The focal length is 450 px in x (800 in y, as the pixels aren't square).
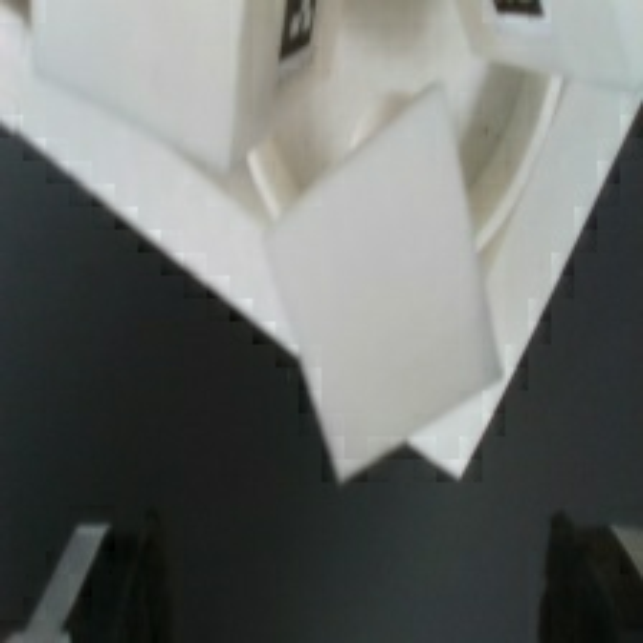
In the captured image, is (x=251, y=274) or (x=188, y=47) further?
(x=251, y=274)

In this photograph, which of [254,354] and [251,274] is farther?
[254,354]

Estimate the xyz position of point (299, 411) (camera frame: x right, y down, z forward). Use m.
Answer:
(-0.012, 0.025, 0.210)

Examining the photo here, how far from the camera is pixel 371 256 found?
0.275ft

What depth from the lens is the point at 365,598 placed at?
0.785 feet

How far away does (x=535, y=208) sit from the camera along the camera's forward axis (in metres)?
0.144

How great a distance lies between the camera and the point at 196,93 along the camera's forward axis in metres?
0.078

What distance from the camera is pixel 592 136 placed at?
0.137 meters

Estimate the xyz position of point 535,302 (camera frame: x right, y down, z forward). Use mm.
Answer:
(71, -3, 153)

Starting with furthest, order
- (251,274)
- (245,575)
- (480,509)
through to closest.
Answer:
(245,575) > (480,509) > (251,274)

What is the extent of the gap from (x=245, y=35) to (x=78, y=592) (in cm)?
5.7

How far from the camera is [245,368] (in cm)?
20.5

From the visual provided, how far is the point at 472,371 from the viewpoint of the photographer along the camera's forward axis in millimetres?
89

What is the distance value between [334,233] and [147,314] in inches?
5.63

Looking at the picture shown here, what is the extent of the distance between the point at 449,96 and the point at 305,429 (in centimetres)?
10.5

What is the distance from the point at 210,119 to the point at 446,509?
0.175m

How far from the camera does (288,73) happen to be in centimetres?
10.4

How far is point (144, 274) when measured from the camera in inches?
7.71

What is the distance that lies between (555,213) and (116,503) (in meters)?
0.213

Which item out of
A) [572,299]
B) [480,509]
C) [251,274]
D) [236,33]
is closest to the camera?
[236,33]

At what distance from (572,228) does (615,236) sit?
0.150ft

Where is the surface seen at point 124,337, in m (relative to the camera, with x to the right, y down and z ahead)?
(-0.091, 0.005, 0.205)

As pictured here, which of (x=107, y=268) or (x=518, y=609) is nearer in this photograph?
(x=107, y=268)
